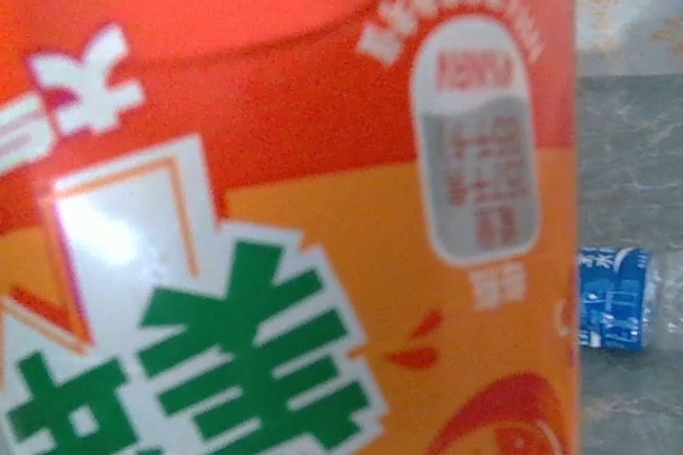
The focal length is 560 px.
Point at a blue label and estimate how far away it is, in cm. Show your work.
Pixel: (613, 271)
Edge pixels: (611, 347), (614, 248)
Size in the image = sqrt((614 - 611)**2 + (347 - 248)**2) = 99 px
Real size ~ 5.9 cm
Distance from the camera = focal length * real size / size in the image = 560 * 5.9 / 99 = 33.4 cm
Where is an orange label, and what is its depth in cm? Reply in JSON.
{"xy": [247, 210], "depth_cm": 4.7}
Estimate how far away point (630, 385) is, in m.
0.345
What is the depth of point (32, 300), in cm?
4.9
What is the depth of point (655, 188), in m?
0.429
